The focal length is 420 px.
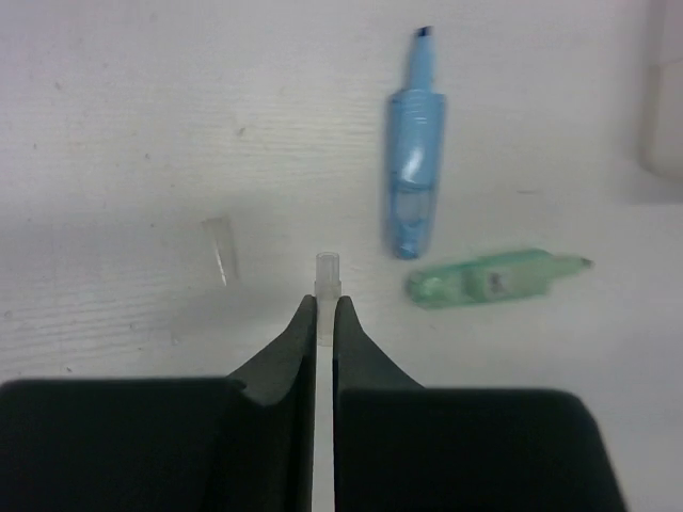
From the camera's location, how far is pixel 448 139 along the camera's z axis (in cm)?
22.4

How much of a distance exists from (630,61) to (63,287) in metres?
0.330

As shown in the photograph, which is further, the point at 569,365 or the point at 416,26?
the point at 569,365

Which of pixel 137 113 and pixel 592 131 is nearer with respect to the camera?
pixel 137 113

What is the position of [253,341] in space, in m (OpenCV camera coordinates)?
(-0.049, 0.043, 0.215)

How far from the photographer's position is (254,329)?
215mm

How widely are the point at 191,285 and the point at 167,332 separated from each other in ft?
0.087

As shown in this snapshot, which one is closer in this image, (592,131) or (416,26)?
(416,26)

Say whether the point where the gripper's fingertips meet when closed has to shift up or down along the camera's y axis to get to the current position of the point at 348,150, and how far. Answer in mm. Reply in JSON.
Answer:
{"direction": "up", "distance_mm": 80}

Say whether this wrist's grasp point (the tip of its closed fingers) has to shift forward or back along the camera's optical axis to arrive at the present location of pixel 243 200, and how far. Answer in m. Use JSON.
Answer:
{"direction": "forward", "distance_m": 0.055}

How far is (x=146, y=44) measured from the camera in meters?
0.183

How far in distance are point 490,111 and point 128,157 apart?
7.31 inches

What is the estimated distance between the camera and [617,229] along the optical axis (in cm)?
25.9

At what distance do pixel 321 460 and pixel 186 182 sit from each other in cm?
16.7

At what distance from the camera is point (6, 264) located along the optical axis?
0.184 m

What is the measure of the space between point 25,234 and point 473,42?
238 mm

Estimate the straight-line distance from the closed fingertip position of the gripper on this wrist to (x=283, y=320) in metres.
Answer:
0.074

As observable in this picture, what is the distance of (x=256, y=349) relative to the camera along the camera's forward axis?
217 millimetres

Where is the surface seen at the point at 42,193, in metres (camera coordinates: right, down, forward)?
(-0.136, -0.029, 0.183)

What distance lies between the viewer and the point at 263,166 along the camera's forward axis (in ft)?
0.667

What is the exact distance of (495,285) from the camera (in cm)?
23.0

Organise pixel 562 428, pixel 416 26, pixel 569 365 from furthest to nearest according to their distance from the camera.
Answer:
pixel 569 365 → pixel 416 26 → pixel 562 428

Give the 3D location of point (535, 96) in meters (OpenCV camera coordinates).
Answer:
(0.105, -0.092, 0.232)

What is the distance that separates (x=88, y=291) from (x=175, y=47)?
120 mm

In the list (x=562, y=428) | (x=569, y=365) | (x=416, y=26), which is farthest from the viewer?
(x=569, y=365)

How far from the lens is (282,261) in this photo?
21.3 centimetres

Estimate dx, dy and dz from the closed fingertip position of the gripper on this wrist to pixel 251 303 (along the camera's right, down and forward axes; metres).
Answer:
(-0.041, -0.002, 0.064)
